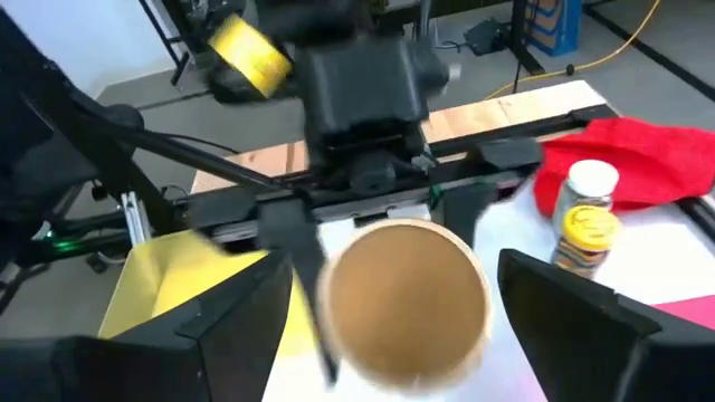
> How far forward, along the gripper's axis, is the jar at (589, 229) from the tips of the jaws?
about 21.5 centimeters
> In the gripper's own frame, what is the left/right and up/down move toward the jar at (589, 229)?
right 20.2 centimeters; down 8.8 centimeters
